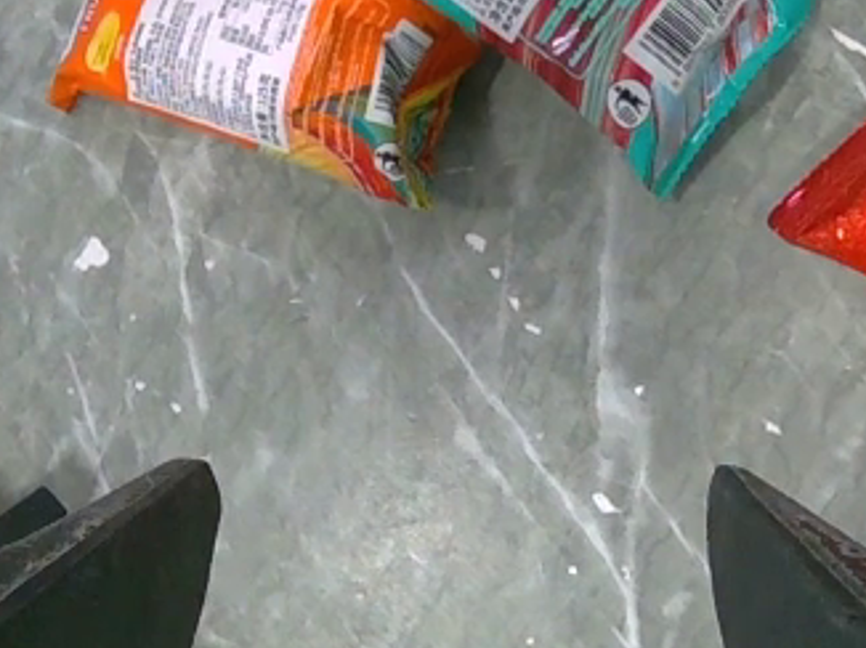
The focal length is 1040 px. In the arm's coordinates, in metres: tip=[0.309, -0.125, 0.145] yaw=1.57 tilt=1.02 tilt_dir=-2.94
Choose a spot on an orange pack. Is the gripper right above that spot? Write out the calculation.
Orange pack: pixel (232, 22)
Going straight down, the gripper lands at: (672, 495)
Offset right in the image ≈ -0.109 m
Offset up in the image ≈ 0.128 m
Image right, in the arm's axes = (cos(yaw), sin(yaw)) = (cos(1.57), sin(1.57)) = (0.001, 1.000)
Image up, in the arm's axes = (-sin(yaw), cos(yaw)) = (-1.000, 0.001)
Move = offset right × image right + offset up × image up = -0.109 × (0.001, 1.000) + 0.128 × (-1.000, 0.001) = (-0.128, -0.109) m
Goal = tip + move = (0.309, -0.125) + (-0.128, -0.109) = (0.181, -0.234) m
Distance to move = √((-0.128)² + (-0.109)²) = 0.168 m
Lined up (within 0.02 m)? 0.168 ≥ 0.02, so no
